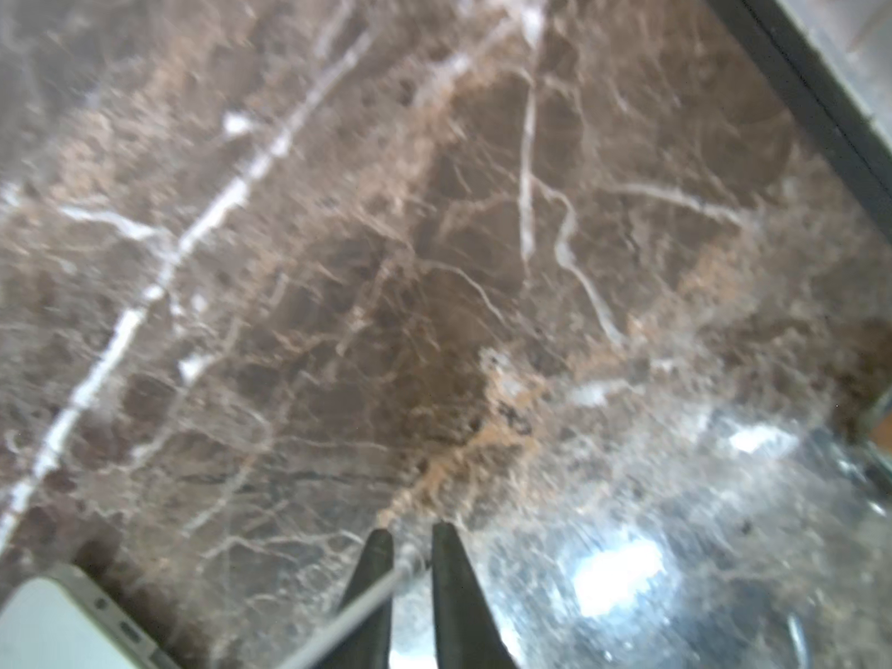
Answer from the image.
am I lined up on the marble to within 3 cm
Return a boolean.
False
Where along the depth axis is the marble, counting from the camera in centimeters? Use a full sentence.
The camera sees the marble at a depth of 11.4 cm.
